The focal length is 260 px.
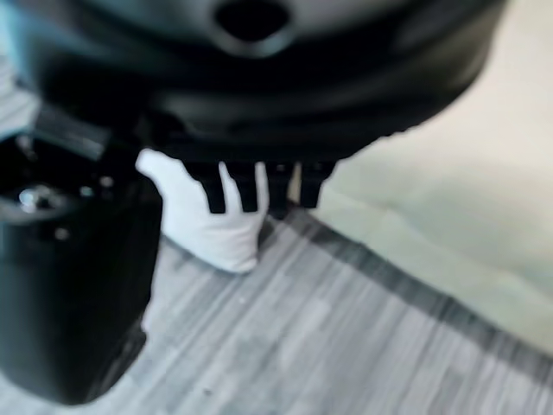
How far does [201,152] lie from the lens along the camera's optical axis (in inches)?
2.93

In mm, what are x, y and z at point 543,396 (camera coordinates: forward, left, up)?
(472, -506, -338)

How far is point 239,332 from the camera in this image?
0.57 m

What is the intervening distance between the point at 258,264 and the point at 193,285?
16.4cm

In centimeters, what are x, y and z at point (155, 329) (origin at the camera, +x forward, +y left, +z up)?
(58.6, 26.8, -25.3)

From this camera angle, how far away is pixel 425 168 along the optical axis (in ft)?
1.02

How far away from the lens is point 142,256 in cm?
8.9

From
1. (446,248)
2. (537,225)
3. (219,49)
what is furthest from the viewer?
(446,248)

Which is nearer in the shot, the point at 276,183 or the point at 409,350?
the point at 276,183

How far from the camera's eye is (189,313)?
0.59 m

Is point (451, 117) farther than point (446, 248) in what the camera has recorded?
No

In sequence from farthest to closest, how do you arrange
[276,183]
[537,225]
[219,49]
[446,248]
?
[446,248] → [537,225] → [276,183] → [219,49]

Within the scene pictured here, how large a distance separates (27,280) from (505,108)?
404 millimetres

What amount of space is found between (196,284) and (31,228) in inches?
23.59

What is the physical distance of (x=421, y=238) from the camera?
1.330 ft

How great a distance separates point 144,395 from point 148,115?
653 millimetres

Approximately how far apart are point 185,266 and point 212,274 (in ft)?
0.24

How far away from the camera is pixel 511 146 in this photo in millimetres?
269

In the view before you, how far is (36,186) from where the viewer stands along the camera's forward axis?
2.70 inches

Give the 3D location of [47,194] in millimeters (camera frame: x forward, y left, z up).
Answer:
(67, 59, 6)

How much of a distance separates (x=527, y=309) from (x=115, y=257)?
1.750ft

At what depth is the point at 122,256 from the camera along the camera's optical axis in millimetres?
80

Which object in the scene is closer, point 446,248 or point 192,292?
point 446,248
